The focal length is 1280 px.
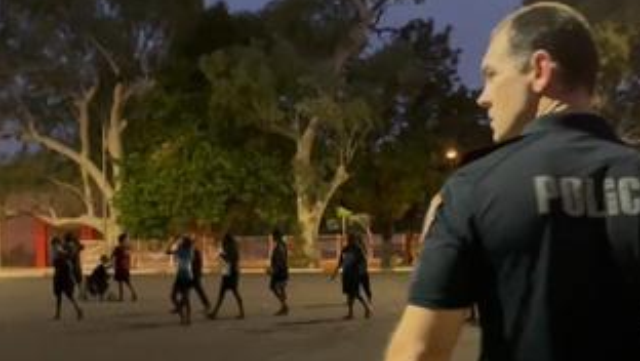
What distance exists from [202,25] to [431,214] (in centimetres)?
5495

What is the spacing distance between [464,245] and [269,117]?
48.8m

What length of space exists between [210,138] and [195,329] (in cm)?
3406

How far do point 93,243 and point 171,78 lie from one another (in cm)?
821

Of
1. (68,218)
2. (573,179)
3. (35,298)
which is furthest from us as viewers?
(68,218)

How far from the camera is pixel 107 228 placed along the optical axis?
2218 inches

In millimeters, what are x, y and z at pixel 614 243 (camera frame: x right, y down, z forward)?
(587, 125, 2515)

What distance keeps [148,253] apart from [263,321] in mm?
34604

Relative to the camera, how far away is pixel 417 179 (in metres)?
58.8

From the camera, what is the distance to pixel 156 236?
53516 millimetres

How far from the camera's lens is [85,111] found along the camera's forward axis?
181 ft

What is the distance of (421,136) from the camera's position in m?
59.2

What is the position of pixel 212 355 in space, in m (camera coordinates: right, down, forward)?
(-1.33, 2.17, 15.90)

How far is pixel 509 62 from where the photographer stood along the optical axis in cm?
280

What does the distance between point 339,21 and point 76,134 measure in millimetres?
14523

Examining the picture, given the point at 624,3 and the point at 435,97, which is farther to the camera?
the point at 435,97

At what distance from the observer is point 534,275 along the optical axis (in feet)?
8.31

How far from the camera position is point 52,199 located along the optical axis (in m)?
62.0

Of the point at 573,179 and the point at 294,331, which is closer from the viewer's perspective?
the point at 573,179

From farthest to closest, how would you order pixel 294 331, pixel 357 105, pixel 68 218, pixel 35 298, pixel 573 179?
1. pixel 68 218
2. pixel 357 105
3. pixel 35 298
4. pixel 294 331
5. pixel 573 179

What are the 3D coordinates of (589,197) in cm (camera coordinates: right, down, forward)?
(54, 3, 252)

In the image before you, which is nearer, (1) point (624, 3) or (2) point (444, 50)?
(1) point (624, 3)

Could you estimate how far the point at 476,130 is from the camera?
64.2 metres
